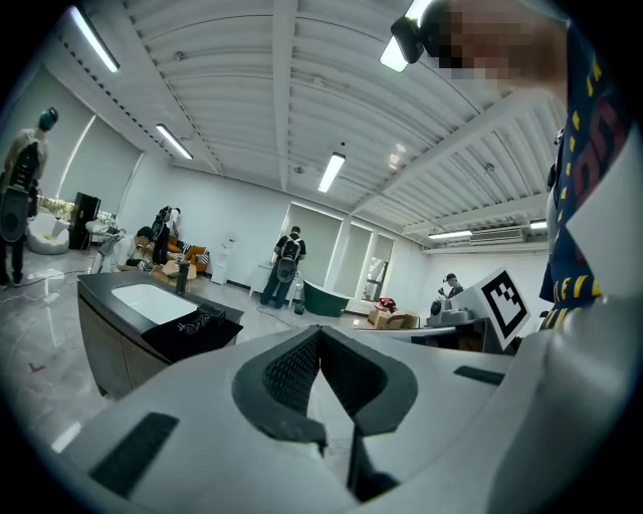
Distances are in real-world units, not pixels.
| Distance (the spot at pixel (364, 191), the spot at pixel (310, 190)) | 1.48 m |
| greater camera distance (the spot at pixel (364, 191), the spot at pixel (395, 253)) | The spot at pixel (395, 253) |
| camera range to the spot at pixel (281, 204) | 4.06 m |
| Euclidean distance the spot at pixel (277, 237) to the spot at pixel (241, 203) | 1.40 m |
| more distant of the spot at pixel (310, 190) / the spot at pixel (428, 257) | The spot at pixel (428, 257) |
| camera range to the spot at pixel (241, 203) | 3.80 m |
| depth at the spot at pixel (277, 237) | 4.00 m |
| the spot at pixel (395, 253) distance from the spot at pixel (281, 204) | 4.01 m |
